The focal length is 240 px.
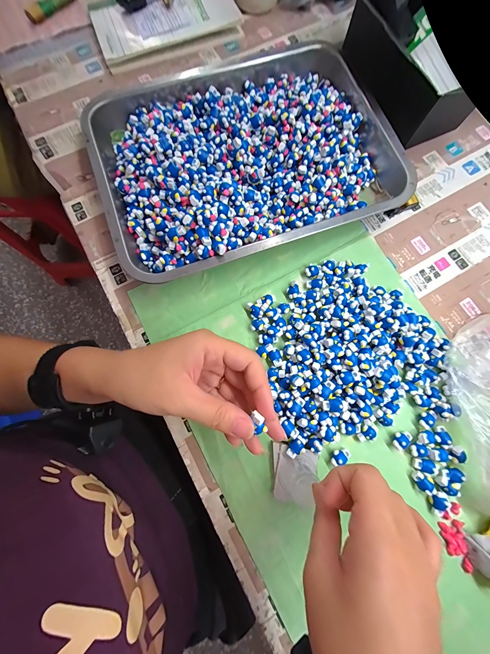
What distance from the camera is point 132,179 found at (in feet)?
0.926

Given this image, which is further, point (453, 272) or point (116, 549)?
point (453, 272)

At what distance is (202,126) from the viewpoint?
0.284 meters

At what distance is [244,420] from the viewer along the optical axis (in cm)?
16.6

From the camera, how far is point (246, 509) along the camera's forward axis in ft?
0.765

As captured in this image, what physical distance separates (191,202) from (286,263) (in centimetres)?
12.7

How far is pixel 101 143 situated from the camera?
30.7cm

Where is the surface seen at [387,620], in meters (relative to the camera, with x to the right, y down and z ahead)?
(0.067, 0.137, 0.111)

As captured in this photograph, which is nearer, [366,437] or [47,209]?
[366,437]

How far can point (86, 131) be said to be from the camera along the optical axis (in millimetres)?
275

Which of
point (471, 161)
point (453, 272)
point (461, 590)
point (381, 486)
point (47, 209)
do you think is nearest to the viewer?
point (381, 486)

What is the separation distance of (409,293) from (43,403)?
1.316 feet

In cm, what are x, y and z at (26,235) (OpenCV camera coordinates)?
(-104.3, -43.5, 113.7)

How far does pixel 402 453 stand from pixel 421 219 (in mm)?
287

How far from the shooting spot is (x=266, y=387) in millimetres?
168

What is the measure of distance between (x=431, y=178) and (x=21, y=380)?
53.8 centimetres

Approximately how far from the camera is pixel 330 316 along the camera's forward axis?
0.852 ft

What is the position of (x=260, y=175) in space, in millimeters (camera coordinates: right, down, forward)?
(18, -177, 278)

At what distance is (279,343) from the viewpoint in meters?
0.272

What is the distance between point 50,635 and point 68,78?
0.572 metres

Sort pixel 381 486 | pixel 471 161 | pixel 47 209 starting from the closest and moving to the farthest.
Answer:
pixel 381 486 → pixel 471 161 → pixel 47 209

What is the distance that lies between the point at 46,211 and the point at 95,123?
582mm

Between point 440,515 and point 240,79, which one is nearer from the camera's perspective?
point 440,515
